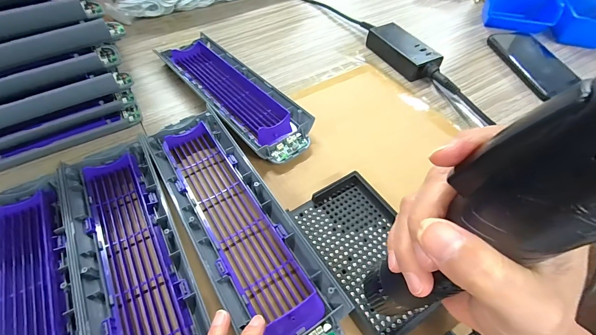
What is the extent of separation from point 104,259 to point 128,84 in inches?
7.68

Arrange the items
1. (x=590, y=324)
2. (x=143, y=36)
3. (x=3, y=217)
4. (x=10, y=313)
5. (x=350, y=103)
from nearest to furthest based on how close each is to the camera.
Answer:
1. (x=10, y=313)
2. (x=3, y=217)
3. (x=350, y=103)
4. (x=143, y=36)
5. (x=590, y=324)

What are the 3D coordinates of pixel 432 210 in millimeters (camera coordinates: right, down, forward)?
(59, 19, 136)

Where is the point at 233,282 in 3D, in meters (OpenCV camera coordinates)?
(-0.055, 0.097, 0.247)

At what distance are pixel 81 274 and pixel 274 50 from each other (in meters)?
0.416

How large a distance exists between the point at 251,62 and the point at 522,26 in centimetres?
48.4

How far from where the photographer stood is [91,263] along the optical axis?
9.61 inches

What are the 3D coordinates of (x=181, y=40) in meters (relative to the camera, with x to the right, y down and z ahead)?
(-0.207, -0.225, 0.510)

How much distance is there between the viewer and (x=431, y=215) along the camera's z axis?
13.6 cm

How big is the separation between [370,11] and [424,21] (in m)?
0.110

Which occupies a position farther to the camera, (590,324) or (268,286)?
(590,324)

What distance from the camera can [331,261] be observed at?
0.263m

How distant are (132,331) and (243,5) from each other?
1.991 ft

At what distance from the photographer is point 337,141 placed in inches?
14.86

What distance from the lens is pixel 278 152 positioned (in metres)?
0.338

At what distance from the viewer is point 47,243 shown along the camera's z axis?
24.9 cm

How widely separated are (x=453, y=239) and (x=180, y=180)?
0.864ft

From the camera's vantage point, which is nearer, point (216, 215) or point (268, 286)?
point (268, 286)

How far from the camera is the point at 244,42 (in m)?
0.506

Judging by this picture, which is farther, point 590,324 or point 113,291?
point 590,324

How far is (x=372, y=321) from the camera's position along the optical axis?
0.781 ft

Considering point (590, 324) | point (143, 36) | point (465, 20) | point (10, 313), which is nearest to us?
point (10, 313)

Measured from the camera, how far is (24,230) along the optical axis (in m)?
0.263
